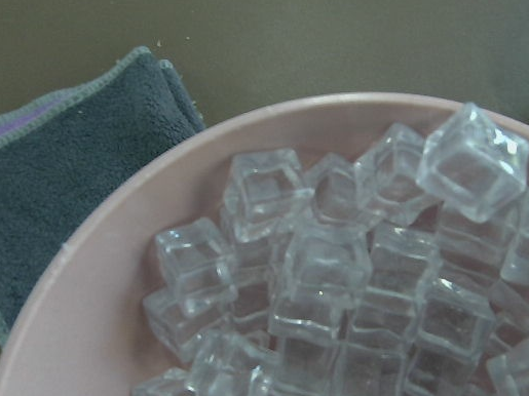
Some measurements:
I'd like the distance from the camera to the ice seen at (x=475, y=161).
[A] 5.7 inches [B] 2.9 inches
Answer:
[A]
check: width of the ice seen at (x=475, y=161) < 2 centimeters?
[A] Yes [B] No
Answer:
[B]
